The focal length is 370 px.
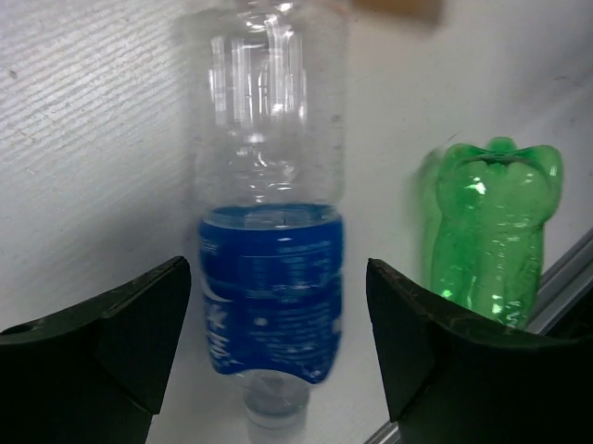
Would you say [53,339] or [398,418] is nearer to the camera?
[53,339]

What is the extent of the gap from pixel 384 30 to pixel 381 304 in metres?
0.158

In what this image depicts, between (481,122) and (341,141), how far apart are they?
0.111 metres

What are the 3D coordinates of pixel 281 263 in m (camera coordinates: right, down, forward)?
(-0.003, 0.014, 0.132)

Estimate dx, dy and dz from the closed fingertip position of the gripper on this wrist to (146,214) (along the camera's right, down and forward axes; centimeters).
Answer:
(-6.1, -2.2, 1.9)

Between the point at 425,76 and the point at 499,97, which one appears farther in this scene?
the point at 499,97

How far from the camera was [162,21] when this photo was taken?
15.6 cm

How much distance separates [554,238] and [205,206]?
0.292 meters

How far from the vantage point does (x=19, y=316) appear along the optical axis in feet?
0.509

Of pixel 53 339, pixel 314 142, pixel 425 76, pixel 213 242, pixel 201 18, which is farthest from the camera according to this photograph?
pixel 425 76

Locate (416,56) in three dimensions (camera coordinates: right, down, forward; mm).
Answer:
(75, -99, 213)

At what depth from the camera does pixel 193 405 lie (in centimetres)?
19.7

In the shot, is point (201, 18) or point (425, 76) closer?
point (201, 18)

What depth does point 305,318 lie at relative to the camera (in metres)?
0.142

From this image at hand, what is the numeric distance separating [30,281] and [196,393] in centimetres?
10.0

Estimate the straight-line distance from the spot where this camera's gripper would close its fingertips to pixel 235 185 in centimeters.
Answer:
5.5

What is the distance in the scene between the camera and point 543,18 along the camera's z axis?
249mm

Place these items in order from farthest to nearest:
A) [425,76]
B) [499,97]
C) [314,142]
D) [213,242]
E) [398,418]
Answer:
1. [499,97]
2. [425,76]
3. [314,142]
4. [213,242]
5. [398,418]

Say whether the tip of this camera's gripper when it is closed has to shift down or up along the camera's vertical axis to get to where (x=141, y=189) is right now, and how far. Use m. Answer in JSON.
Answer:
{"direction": "up", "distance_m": 0.033}

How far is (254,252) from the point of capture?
133 mm

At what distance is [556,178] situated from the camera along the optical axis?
0.608 feet

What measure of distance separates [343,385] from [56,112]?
0.220 metres

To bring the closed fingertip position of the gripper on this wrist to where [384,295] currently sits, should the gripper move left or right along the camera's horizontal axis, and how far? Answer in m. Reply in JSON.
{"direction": "right", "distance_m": 0.036}

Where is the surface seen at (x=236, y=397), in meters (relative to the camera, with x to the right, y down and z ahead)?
(-0.030, 0.098, 0.206)

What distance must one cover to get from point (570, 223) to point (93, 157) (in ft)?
1.180

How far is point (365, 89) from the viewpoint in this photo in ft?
0.666

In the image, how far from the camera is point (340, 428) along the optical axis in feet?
0.802
